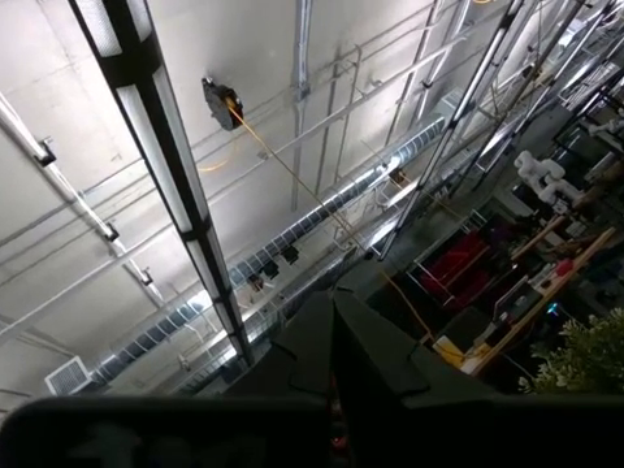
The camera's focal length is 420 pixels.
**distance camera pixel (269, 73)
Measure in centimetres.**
295.0 centimetres

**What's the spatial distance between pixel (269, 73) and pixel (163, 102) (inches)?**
63.7 inches

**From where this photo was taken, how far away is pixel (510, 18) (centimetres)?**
392.5 centimetres

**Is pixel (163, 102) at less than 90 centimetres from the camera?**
No

